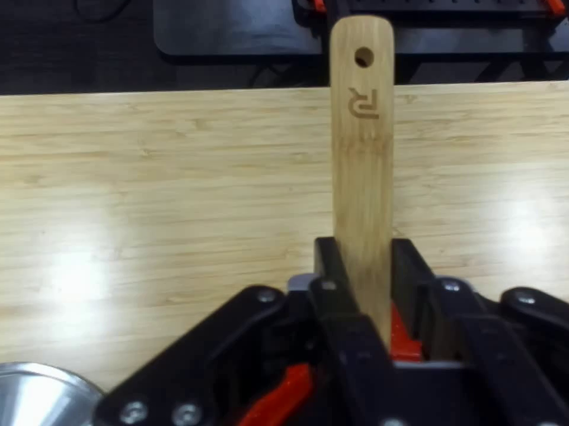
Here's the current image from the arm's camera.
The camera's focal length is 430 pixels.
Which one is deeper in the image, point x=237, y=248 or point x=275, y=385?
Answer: point x=237, y=248
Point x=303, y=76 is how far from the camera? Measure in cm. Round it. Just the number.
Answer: 46
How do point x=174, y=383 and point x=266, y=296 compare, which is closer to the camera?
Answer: point x=174, y=383
